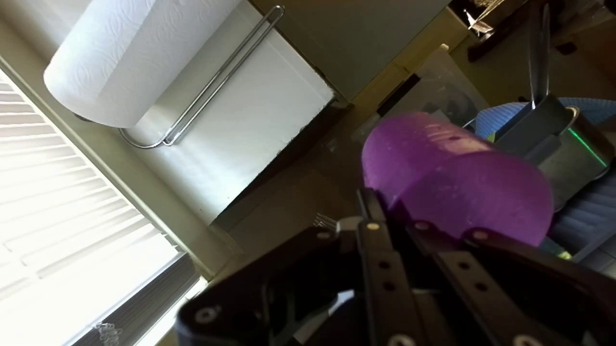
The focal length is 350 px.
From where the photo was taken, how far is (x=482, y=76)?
4.533 ft

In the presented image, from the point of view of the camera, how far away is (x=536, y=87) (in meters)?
0.419

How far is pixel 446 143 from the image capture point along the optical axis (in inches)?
5.67

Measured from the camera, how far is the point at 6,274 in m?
0.342

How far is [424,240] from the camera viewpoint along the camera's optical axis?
116 mm

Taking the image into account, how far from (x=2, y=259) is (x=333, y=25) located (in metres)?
0.836

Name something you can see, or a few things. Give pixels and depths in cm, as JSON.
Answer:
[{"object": "metal utensil", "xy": [540, 53], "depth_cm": 40.9}, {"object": "blinds", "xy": [72, 216], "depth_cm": 44.2}, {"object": "paper roll", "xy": [129, 62], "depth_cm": 44.5}, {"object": "purple cup", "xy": [462, 178], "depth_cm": 13.4}, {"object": "grey holder", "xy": [573, 158], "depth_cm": 39.8}]

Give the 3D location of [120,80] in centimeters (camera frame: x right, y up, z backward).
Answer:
(-24.7, 12.3, -46.0)

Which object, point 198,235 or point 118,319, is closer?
point 118,319

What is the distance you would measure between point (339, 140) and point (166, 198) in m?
0.930

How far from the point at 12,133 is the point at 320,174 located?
1061 mm

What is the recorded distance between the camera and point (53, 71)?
1.513 ft

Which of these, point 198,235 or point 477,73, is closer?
point 198,235

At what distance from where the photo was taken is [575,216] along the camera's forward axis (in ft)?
1.274

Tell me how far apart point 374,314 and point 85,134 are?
59.3 cm

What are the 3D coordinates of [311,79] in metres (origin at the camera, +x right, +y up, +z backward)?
(0.001, 0.146, -0.541)

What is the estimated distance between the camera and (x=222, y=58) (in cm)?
55.0

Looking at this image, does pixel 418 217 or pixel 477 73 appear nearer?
pixel 418 217
